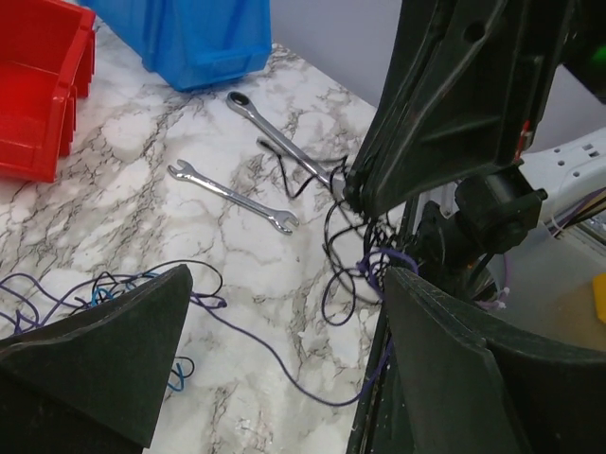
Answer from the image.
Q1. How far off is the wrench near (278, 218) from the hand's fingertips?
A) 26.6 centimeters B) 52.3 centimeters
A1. A) 26.6 centimeters

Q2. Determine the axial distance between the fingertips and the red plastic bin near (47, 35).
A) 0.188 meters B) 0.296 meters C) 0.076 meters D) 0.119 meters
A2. B) 0.296 meters

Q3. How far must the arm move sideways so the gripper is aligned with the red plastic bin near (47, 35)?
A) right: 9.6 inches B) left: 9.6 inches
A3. B) left: 9.6 inches

